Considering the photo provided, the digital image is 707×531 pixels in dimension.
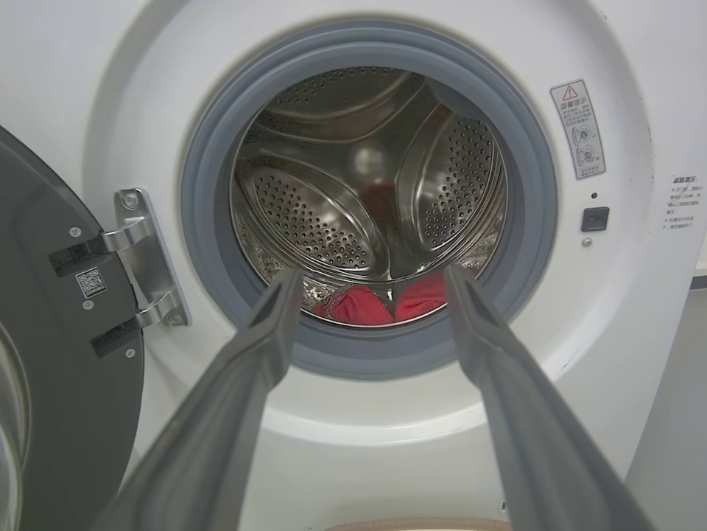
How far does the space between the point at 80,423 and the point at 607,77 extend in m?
0.504

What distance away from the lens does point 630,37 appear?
0.774ft

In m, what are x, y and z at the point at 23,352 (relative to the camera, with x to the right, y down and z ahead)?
(-0.236, 0.062, 0.270)

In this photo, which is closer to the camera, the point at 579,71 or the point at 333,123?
the point at 579,71

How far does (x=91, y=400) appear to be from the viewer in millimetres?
313

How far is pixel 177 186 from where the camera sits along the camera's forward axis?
0.333 meters

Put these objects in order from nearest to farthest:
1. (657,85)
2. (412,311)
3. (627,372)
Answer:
(657,85) → (627,372) → (412,311)

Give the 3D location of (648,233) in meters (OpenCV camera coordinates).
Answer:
(0.261, -0.028, 0.299)

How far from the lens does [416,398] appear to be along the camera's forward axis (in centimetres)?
42.5

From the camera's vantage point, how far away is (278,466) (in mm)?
461

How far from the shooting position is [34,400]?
278 millimetres

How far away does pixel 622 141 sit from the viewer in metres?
0.282

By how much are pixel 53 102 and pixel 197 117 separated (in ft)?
0.346

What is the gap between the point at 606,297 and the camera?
339 mm

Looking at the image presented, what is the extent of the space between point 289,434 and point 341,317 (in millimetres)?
171

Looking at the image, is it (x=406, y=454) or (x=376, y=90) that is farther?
(x=376, y=90)

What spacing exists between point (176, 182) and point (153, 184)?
0.021 metres

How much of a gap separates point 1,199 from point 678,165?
0.504 metres

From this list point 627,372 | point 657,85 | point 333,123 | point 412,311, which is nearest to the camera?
point 657,85

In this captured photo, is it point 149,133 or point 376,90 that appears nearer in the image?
point 149,133

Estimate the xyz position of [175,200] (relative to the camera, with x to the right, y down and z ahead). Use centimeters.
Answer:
(-16.1, -5.9, 33.8)

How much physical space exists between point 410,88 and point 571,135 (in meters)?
0.387

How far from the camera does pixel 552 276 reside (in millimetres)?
348
